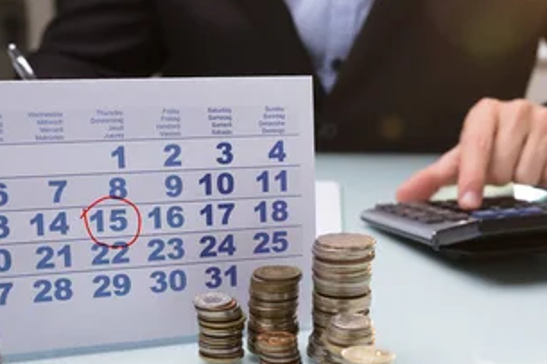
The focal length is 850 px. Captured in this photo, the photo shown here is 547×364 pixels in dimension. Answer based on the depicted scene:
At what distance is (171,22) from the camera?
1644 mm

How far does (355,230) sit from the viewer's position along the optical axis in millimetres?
857

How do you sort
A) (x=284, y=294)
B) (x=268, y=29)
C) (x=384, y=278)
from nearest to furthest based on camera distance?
1. (x=284, y=294)
2. (x=384, y=278)
3. (x=268, y=29)

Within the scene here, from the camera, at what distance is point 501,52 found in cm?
171

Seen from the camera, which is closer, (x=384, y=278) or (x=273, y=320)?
(x=273, y=320)

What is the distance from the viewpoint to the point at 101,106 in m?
0.56

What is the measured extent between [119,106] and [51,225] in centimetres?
9

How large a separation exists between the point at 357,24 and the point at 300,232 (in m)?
1.05

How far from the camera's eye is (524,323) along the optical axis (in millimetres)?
611

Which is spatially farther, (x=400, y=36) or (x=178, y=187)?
(x=400, y=36)

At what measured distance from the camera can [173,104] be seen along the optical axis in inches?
22.7

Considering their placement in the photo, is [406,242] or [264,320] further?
[406,242]

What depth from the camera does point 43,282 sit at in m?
0.56

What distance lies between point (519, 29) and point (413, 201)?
0.90 metres

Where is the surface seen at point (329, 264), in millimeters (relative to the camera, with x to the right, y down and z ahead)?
(35, 52, 534)

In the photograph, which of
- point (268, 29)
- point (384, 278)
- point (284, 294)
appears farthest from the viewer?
point (268, 29)

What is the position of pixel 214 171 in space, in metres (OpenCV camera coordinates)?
(-0.04, -0.01, 0.59)

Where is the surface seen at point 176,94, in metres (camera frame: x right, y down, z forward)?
(-0.07, -0.06, 0.58)

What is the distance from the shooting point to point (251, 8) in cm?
155

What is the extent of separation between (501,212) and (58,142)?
39cm

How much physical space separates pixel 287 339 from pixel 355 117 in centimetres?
108

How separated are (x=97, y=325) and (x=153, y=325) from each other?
0.04 meters

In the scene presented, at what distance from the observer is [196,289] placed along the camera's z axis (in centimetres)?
59
